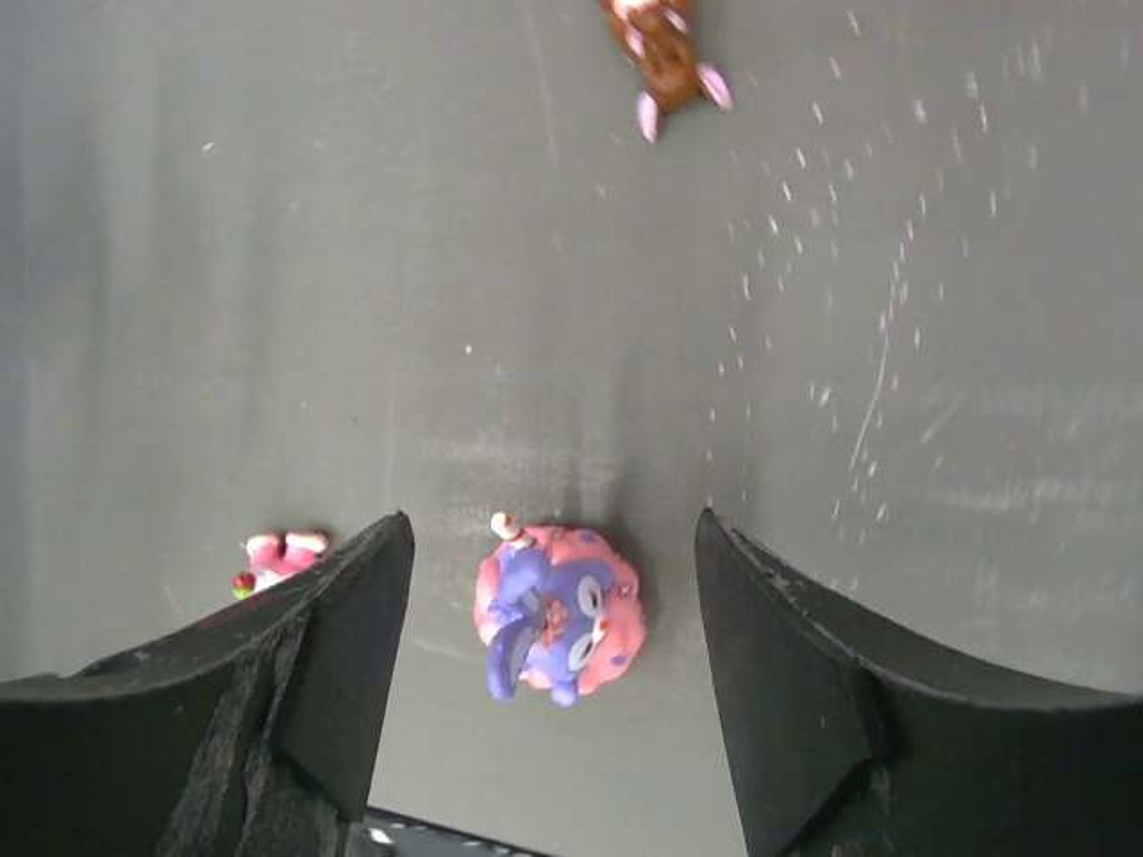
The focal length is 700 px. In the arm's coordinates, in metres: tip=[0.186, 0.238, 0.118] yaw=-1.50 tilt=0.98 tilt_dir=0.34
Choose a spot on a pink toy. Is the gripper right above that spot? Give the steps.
Pink toy: at (549, 581)
Spot straight below the gripper: (668, 507)
Gap right in the picture ≈ -0.024 m
Gap up in the picture ≈ -0.020 m
Picture right, in the arm's axes = (cos(yaw), sin(yaw)) = (cos(-1.50), sin(-1.50)) = (0.071, -0.997)
Picture up, in the arm's axes = (-sin(yaw), cos(yaw)) = (0.997, 0.071)
Move = gap right × picture right + gap up × picture up = -0.024 × (0.071, -0.997) + (-0.020) × (0.997, 0.071) = (-0.022, 0.023) m
Target = tip + move = (0.186, 0.238) + (-0.022, 0.023) = (0.164, 0.261) m
Distance to move = √((-0.022)² + 0.023²) = 0.032 m
Lined up (within 0.02 m)? 0.032 ≥ 0.02, so no
